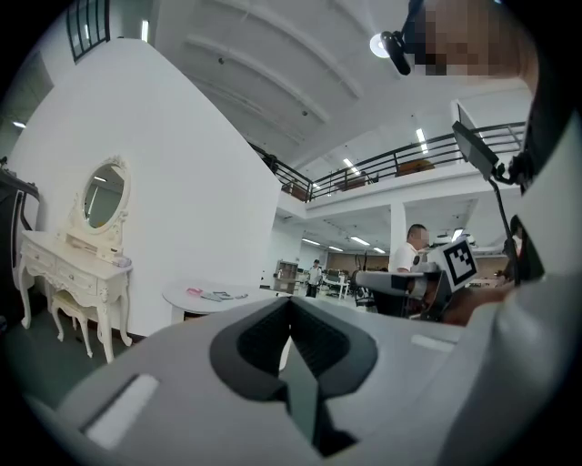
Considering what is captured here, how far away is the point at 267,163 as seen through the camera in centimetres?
339.4

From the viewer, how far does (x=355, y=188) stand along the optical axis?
272.6 centimetres

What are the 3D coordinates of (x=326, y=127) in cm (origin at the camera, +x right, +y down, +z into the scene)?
(127.3, -375.6, 412.2)

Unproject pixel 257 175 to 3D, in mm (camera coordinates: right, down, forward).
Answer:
(-369, -658, 1471)

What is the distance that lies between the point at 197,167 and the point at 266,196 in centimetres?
77.9

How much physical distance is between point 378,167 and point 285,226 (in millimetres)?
3346

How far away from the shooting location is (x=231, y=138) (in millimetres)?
1277

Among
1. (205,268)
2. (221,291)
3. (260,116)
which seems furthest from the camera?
(260,116)

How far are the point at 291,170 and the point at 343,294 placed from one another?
17.096 feet

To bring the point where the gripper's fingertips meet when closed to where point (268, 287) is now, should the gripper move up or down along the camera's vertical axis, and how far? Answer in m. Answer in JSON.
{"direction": "down", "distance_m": 1.690}

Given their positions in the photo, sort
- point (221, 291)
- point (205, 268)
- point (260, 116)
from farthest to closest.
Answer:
point (260, 116) → point (205, 268) → point (221, 291)

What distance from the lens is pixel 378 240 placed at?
4.95m

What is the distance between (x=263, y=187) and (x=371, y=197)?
214.8 cm

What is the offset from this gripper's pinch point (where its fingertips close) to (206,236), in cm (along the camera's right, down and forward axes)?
(-76.2, -2.5, 102.3)

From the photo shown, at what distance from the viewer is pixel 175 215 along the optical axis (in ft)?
3.19

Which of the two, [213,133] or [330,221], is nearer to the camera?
[213,133]

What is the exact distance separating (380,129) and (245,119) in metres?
5.04

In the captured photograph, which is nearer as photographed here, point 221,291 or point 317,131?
point 221,291

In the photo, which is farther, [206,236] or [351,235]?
[351,235]

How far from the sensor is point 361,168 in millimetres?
3447

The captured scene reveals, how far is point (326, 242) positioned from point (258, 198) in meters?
4.38

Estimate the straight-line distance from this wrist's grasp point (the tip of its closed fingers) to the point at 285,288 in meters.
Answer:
4.79

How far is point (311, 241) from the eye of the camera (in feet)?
16.89

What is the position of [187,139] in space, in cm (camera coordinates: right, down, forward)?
(-99.8, -91.1, 100.1)

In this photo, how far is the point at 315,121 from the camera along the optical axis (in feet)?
13.38

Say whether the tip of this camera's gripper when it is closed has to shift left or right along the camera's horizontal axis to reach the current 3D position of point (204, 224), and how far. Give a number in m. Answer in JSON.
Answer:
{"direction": "left", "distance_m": 0.785}

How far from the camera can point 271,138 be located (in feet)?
16.88
